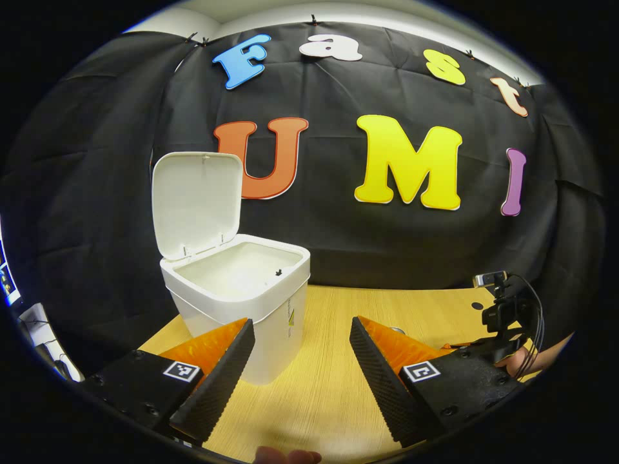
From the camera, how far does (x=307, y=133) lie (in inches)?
21.48

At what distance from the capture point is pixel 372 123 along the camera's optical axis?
1.654 feet

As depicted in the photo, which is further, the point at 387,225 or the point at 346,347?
the point at 387,225

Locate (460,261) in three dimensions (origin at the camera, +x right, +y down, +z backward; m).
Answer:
(0.532, 0.114, -0.581)

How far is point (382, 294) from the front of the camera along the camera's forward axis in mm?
647

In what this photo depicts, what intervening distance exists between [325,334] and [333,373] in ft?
0.466

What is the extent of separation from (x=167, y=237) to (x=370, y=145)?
0.549 m

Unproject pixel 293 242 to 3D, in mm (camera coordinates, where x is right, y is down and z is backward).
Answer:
(-51, 37, -637)

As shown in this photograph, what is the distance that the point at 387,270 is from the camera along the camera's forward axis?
0.637 m

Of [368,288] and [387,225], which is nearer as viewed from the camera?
[387,225]

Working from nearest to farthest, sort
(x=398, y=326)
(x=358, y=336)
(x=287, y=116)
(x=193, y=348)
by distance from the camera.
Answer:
(x=193, y=348) → (x=358, y=336) → (x=398, y=326) → (x=287, y=116)

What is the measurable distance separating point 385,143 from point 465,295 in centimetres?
67.4

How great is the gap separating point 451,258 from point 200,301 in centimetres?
72.0

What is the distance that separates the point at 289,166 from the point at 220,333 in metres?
0.549

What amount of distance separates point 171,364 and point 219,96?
812 millimetres

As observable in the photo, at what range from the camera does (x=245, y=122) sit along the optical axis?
1.799 ft

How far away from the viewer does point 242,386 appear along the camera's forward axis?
0.274 metres

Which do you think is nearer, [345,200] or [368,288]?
[345,200]

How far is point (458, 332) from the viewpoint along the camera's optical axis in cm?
39.5

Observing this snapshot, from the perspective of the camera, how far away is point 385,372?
0.069 meters

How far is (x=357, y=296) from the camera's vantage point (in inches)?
25.49

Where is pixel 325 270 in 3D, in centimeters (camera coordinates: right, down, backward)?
(5.4, 14.3, -66.5)

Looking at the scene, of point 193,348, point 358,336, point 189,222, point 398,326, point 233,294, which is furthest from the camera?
point 398,326
